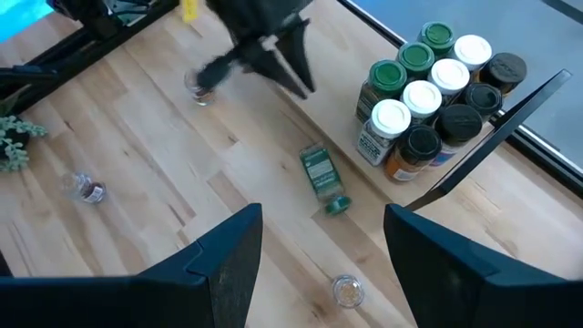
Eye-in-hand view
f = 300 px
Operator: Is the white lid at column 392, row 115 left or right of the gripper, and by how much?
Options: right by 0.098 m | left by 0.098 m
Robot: right by 0.098 m
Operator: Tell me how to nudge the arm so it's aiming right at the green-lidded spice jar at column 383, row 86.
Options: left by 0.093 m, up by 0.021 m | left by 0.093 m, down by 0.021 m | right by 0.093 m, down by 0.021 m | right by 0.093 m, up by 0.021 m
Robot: right by 0.093 m, up by 0.021 m
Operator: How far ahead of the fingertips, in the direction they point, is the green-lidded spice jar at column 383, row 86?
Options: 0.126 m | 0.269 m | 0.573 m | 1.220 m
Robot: 0.269 m
